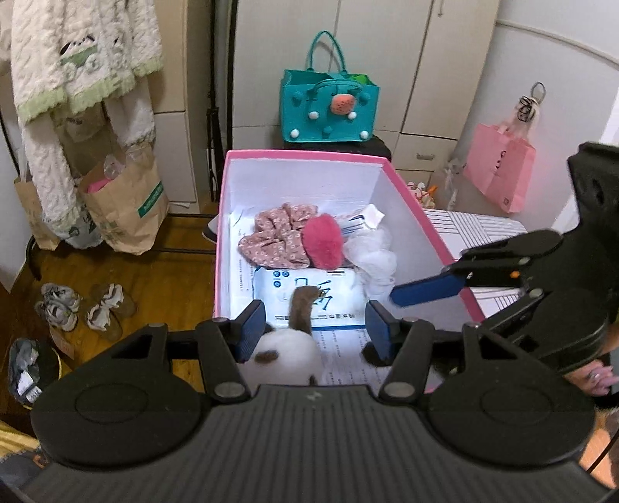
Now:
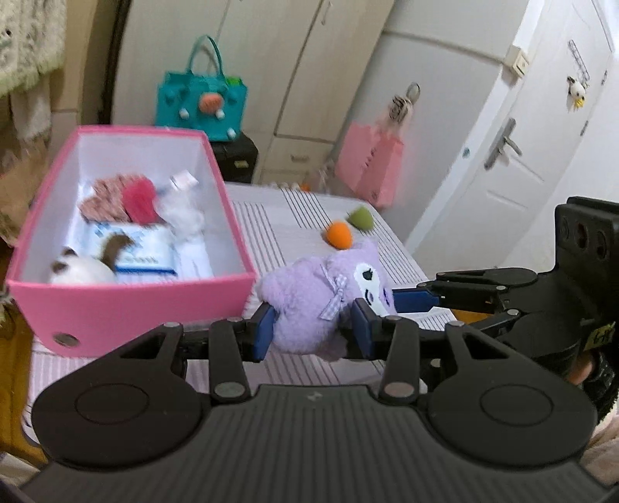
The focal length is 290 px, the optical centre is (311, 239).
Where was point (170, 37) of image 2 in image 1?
[283, 33]
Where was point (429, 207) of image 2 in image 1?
[559, 217]
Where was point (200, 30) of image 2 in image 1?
[315, 23]
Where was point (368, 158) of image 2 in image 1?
[498, 162]
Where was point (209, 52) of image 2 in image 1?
[328, 48]
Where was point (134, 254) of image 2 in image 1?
[327, 309]
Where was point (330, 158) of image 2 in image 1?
[455, 156]
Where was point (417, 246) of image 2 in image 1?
hidden
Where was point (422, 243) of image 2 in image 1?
hidden
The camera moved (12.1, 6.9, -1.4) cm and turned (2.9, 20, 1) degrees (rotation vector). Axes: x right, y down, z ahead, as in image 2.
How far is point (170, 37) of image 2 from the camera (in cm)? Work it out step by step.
Match in image 1: (283, 33)
Lens distortion: too large to triangulate
Depth ≈ 70.4 cm
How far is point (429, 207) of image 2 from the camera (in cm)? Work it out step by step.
Match in image 1: (559, 217)
Lens distortion: too large to triangulate
Depth ≈ 94.3 cm
